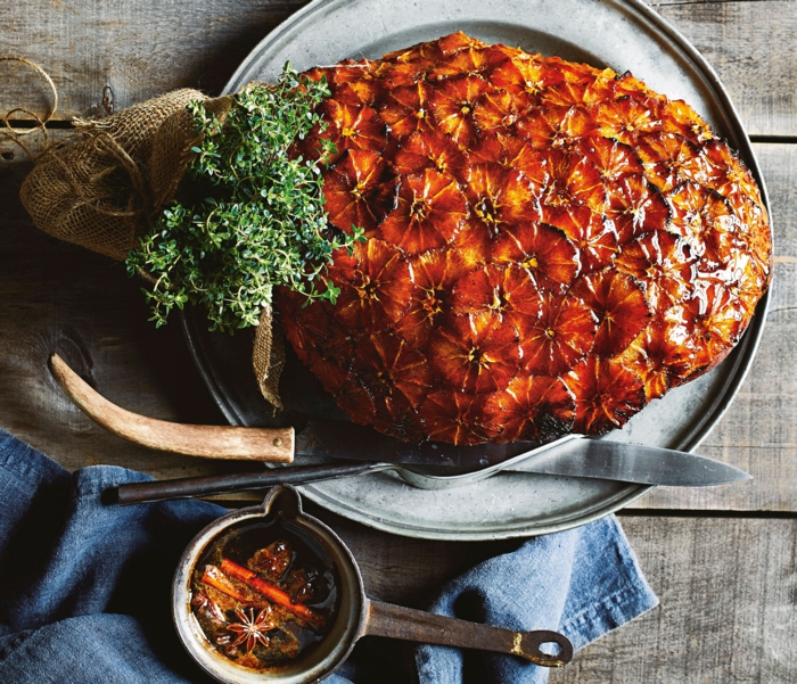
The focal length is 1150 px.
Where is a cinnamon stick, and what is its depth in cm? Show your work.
Location: (271, 592)
Endpoints: (221, 561), (323, 624)
Apparent size = sqrt((323 - 221)**2 + (624 - 561)**2) = 120 px
Physical size ~ 7.3 cm
Distance = focal length * physical size / apparent size = 1150 * 7.3 / 120 = 70.0 cm
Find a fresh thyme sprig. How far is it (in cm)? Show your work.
Location: (245, 212)
Endpoints: (211, 328), (304, 77)
Apparent size = sqrt((304 - 211)**2 + (328 - 77)**2) = 268 px
Physical size ~ 13.4 cm
Distance = focal length * physical size / apparent size = 1150 * 13.4 / 268 = 57.5 cm
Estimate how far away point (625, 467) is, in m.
0.710
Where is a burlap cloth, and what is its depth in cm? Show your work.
Location: (132, 191)
Endpoints: (75, 121), (280, 408)
Apparent size = sqrt((280 - 75)**2 + (408 - 121)**2) = 353 px
Physical size ~ 20.1 cm
Distance = focal length * physical size / apparent size = 1150 * 20.1 / 353 = 65.5 cm
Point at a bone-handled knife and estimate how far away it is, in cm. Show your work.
Location: (375, 451)
Endpoints: (67, 394), (745, 474)
Apparent size = sqrt((745 - 67)**2 + (474 - 394)**2) = 683 px
Physical size ~ 41.4 cm
Distance = focal length * physical size / apparent size = 1150 * 41.4 / 683 = 69.7 cm
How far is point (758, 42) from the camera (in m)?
0.752
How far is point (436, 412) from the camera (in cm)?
60.7
